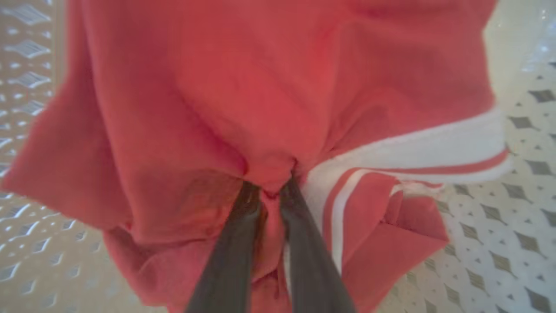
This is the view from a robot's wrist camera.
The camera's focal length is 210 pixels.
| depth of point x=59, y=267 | 11.3 cm |
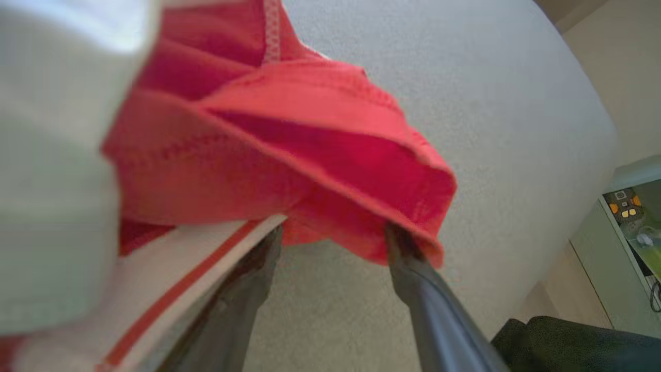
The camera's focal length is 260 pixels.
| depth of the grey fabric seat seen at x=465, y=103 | 29.9 cm |
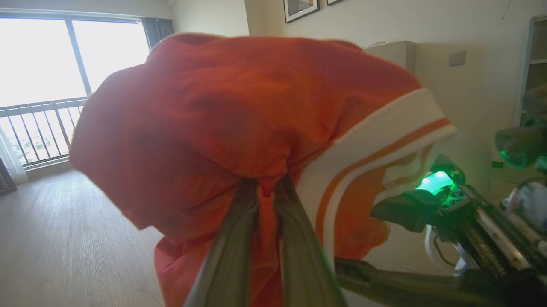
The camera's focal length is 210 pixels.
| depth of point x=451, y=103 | 134.8 cm |
